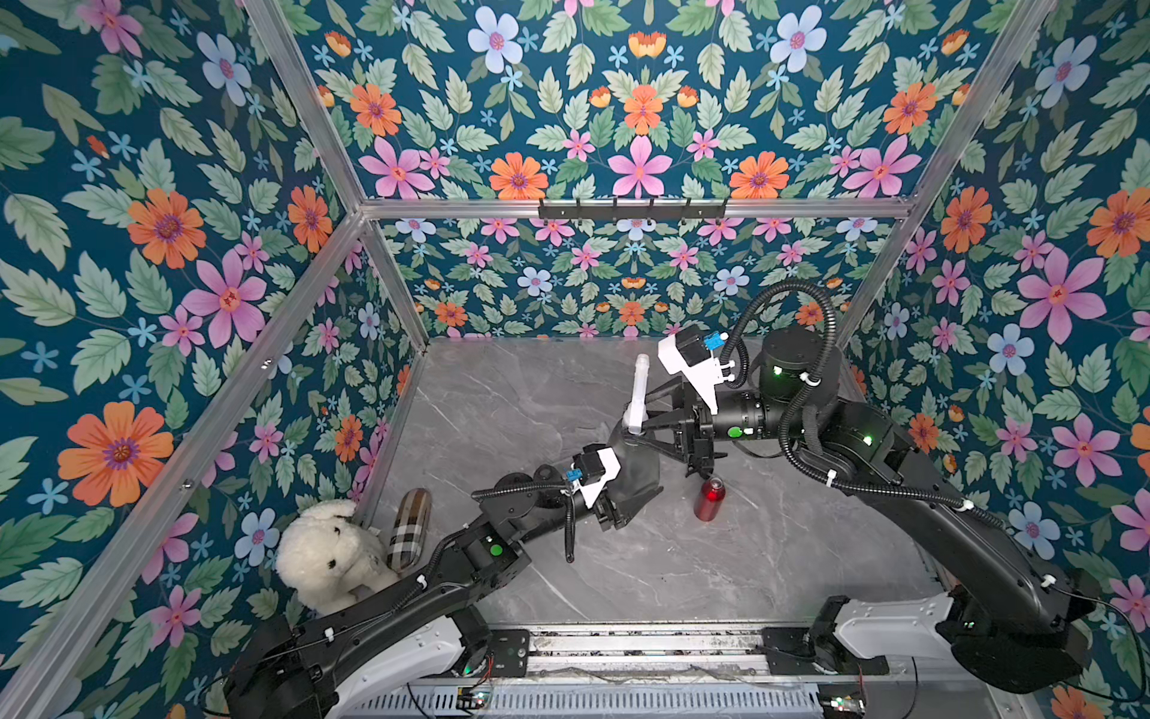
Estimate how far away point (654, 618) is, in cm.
80.0
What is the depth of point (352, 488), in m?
0.962
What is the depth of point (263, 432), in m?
0.726
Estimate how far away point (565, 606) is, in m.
0.809
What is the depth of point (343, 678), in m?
0.438
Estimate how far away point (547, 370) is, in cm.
116.6
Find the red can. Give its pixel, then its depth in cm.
(707, 504), 87.3 cm
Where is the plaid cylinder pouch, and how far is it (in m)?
(409, 526), 0.867 m
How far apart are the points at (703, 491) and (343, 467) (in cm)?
75.5
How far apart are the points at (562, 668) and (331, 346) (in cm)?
75.6
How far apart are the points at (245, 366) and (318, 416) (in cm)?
22.2
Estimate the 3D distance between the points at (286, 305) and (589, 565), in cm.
71.6
